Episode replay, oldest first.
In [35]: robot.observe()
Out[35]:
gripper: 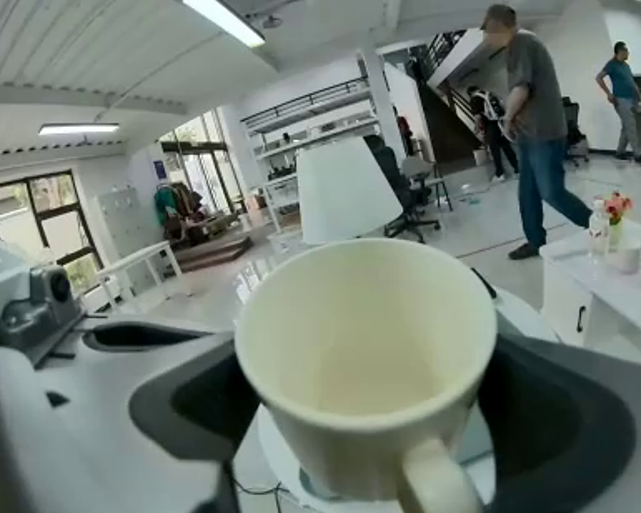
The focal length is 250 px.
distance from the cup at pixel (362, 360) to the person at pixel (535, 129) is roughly 160 cm
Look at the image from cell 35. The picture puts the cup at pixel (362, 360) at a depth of 11 cm.
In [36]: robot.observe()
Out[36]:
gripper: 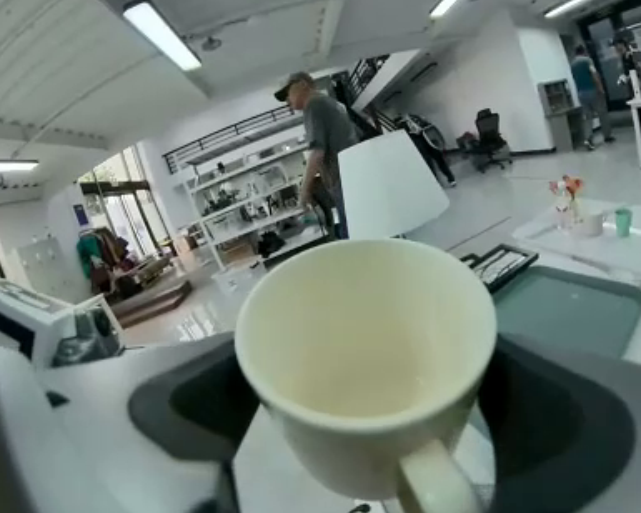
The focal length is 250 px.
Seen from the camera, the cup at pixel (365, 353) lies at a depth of 10 cm.
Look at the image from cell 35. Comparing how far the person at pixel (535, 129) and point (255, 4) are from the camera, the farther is point (255, 4).
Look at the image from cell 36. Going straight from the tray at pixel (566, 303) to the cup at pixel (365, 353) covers 43 cm.
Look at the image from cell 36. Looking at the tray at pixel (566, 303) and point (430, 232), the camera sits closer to the tray at pixel (566, 303).
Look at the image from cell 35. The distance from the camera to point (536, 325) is 30 cm.
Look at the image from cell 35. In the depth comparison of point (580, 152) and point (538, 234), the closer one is point (538, 234).
